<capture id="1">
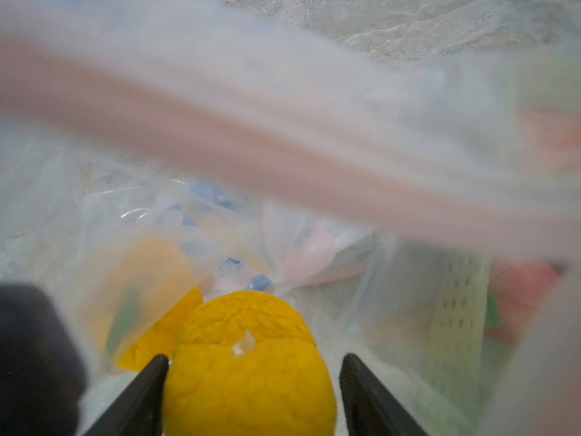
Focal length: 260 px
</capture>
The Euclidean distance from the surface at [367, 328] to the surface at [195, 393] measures 22 centimeters.
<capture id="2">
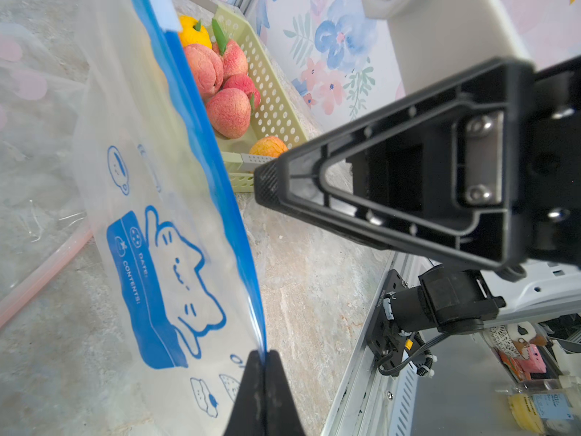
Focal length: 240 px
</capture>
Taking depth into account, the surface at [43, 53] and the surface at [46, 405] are 32 centimeters apart.
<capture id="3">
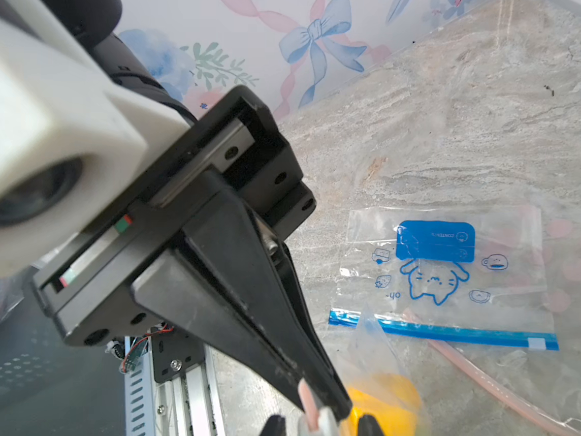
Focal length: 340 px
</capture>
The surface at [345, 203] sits 50 centimeters from the camera.
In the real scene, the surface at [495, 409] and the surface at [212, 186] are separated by 34 centimeters, point to point.
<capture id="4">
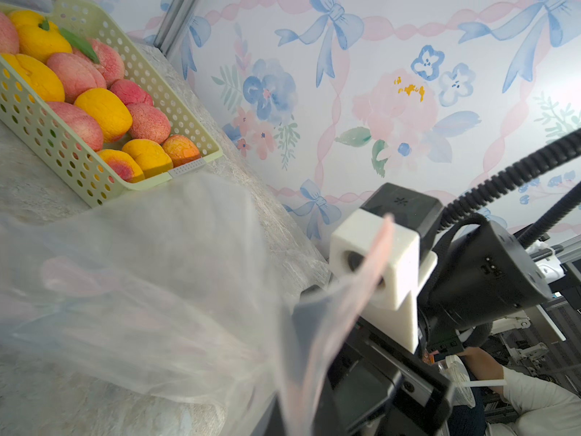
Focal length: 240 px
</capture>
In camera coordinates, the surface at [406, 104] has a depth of 55 centimeters.
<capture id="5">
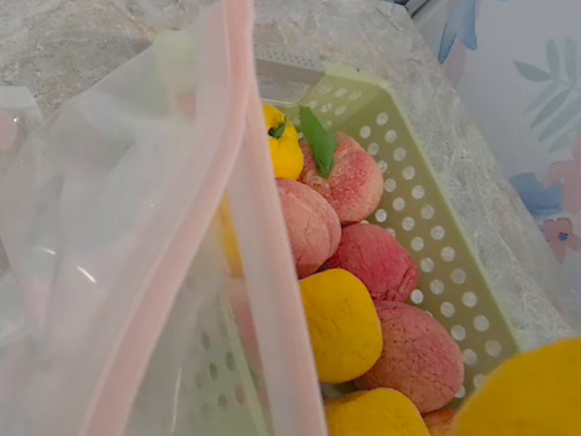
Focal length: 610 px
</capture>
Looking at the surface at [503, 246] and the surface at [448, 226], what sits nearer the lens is the surface at [448, 226].
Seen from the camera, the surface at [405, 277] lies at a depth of 46 centimeters.
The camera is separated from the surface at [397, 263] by 45 centimeters.
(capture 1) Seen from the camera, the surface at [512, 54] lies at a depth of 34 centimeters.
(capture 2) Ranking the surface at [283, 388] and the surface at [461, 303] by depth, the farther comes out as the surface at [461, 303].
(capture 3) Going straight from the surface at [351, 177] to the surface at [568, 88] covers 33 centimeters.
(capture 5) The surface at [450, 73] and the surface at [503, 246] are 27 centimeters apart.
